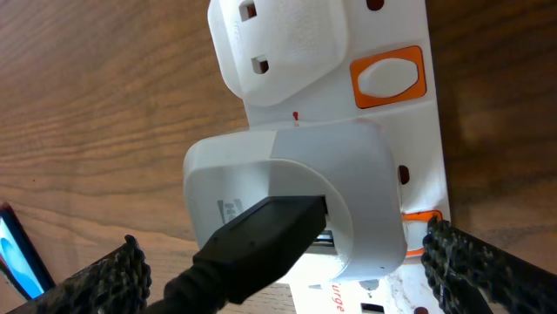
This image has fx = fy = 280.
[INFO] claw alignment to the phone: 0.281 m to the left / 0.183 m down
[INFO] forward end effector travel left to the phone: 0.158 m
